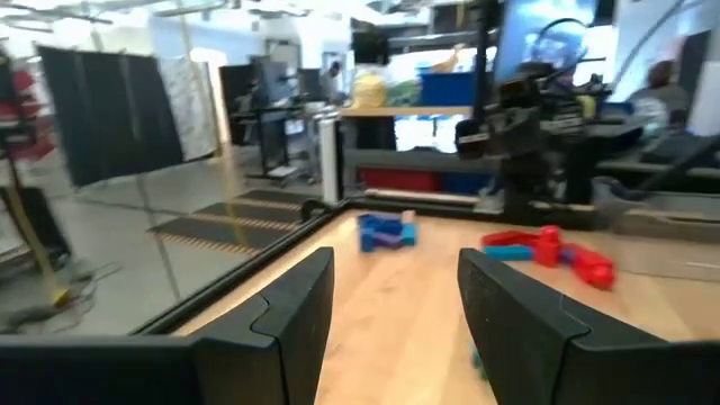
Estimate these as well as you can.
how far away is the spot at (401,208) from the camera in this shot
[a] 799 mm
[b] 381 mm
a
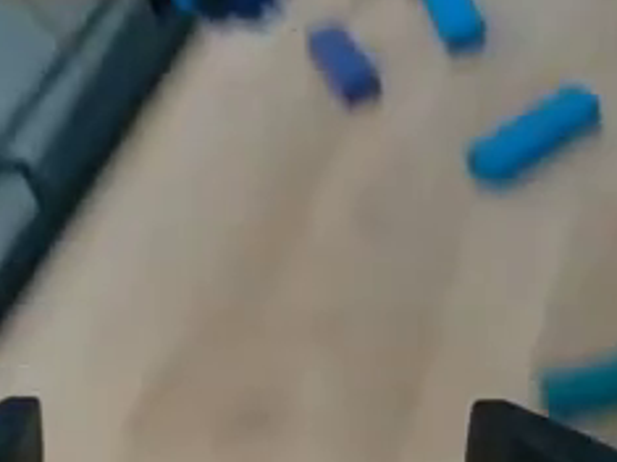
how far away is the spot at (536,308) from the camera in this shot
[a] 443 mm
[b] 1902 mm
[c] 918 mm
a
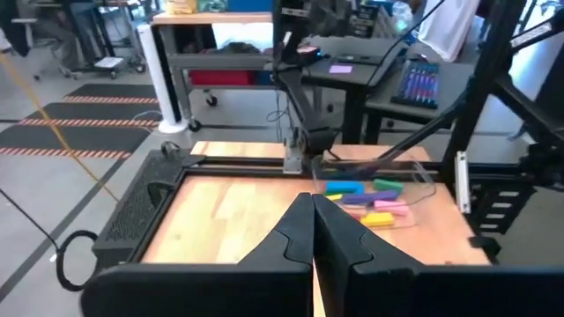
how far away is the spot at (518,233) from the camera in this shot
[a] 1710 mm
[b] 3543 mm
a
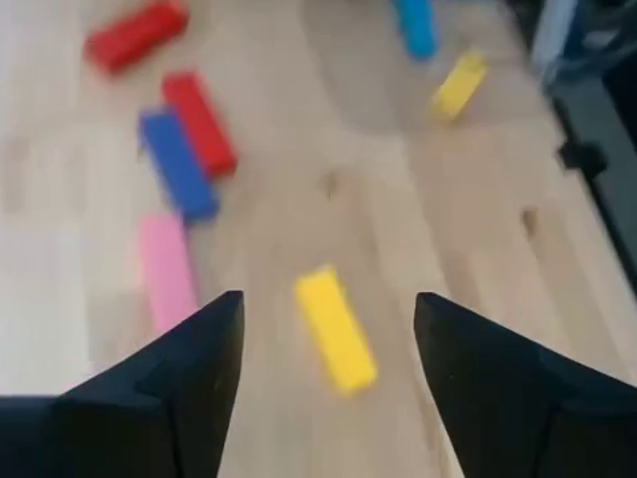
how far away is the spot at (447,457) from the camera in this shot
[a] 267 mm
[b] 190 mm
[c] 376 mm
a
